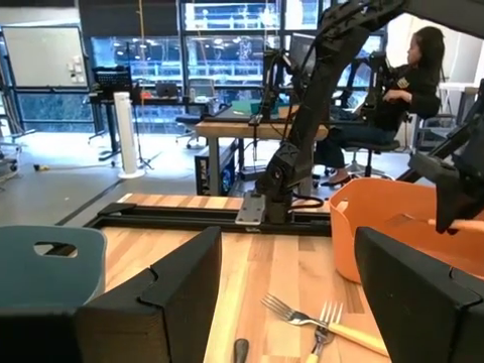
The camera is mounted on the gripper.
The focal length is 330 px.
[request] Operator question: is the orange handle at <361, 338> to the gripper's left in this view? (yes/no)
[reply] no
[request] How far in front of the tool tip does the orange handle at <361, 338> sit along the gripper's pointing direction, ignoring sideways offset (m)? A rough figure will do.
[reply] approx. 0.20 m
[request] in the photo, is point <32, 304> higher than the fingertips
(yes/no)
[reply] no
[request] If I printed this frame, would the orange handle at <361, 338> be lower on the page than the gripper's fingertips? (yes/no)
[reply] yes
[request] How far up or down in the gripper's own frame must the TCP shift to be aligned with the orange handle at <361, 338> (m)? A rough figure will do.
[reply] down by 0.24 m
